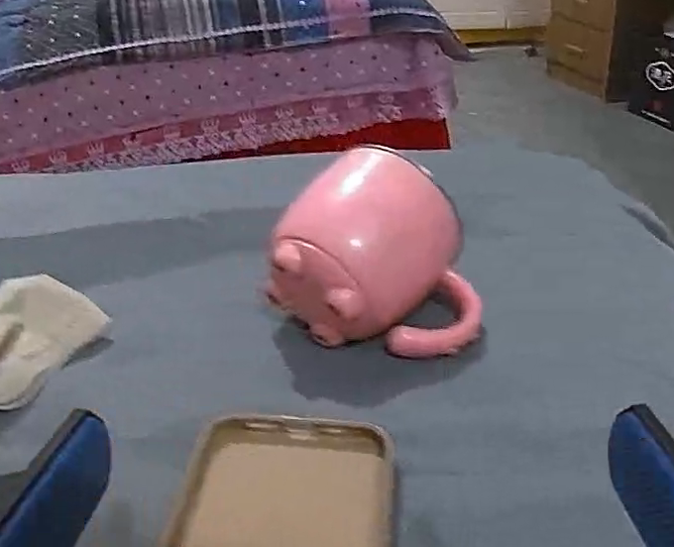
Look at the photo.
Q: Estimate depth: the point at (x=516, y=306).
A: Depth: 29.9 centimeters.
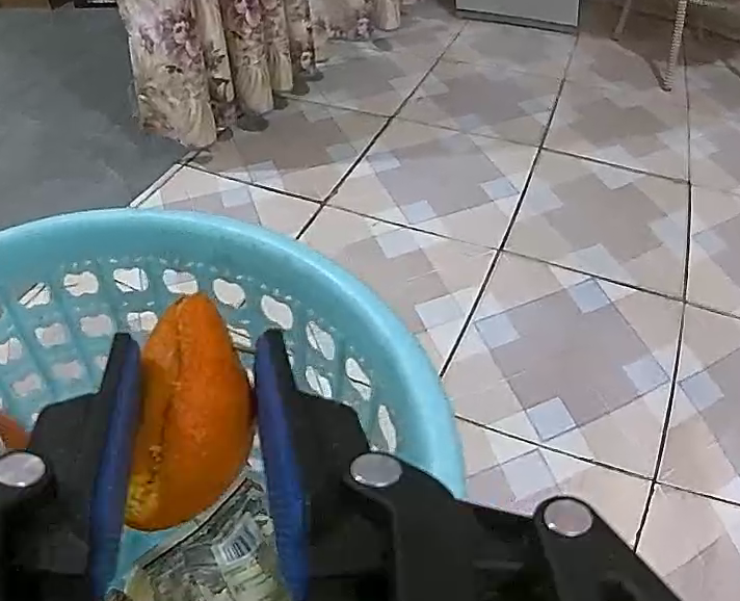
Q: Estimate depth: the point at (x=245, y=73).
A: Depth: 111.4 centimeters.
